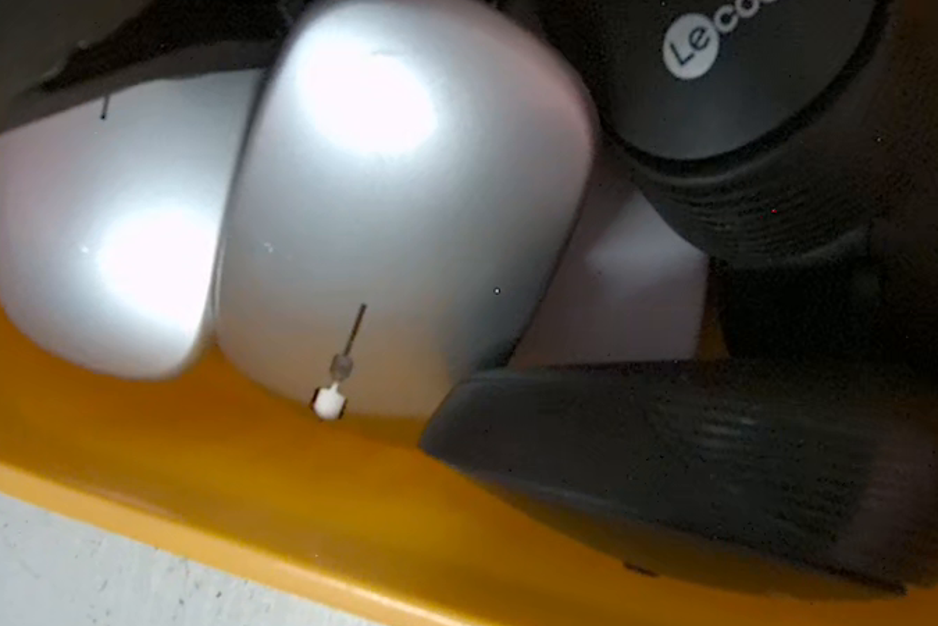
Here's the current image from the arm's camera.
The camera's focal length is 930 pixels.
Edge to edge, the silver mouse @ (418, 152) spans 5.9 centimeters.
